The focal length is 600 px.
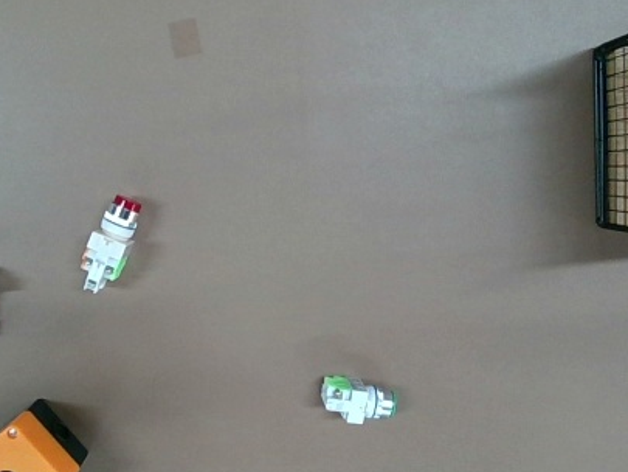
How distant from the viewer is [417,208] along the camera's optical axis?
53.8 centimetres

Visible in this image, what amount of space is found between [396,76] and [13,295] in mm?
384

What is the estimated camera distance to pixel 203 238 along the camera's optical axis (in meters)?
0.52

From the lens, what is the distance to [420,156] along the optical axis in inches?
20.96

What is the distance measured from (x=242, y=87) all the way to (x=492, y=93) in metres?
0.21

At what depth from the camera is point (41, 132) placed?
1.630ft

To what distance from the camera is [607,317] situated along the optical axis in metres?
0.57

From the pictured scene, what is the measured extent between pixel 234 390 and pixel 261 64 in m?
0.29

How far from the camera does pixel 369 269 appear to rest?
1.770 ft

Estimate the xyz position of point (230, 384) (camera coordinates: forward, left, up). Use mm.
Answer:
(539, 77, -135)

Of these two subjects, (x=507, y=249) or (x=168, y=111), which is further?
(x=507, y=249)

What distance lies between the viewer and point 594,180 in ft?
1.81

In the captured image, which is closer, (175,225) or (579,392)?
(175,225)

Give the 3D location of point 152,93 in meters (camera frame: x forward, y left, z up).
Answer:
(0.503, 0.136, 0.119)

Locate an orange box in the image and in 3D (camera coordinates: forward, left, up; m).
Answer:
(34, 452), at (0.466, 0.228, -0.177)

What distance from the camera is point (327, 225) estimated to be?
0.53m

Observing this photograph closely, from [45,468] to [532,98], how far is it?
0.51 metres

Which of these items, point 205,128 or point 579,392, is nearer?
point 205,128
